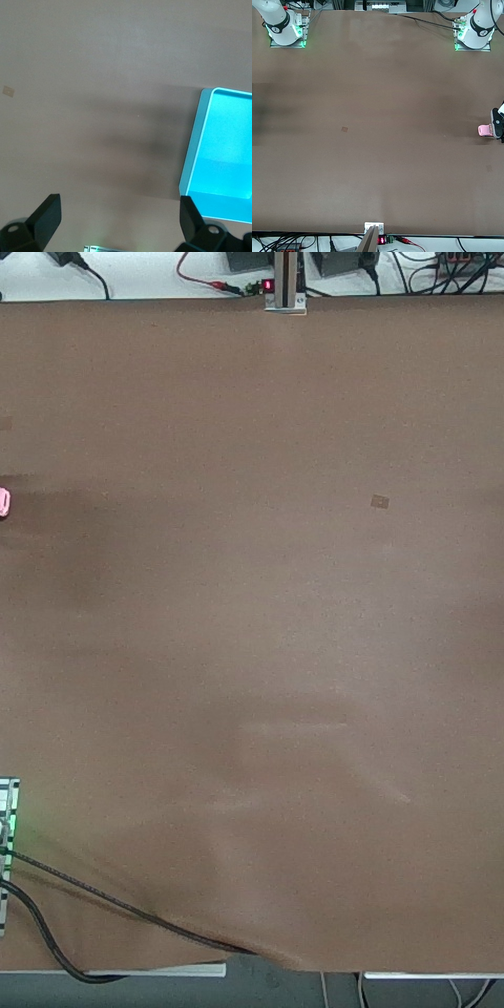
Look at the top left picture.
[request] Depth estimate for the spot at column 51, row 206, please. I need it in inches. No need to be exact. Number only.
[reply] 5
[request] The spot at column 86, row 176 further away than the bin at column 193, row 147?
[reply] yes
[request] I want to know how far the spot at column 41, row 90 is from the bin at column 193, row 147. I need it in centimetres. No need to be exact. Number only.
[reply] 42
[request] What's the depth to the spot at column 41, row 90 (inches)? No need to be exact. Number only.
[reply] 21
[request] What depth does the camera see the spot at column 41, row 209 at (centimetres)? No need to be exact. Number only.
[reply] 13
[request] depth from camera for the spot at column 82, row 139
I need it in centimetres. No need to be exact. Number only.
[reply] 57
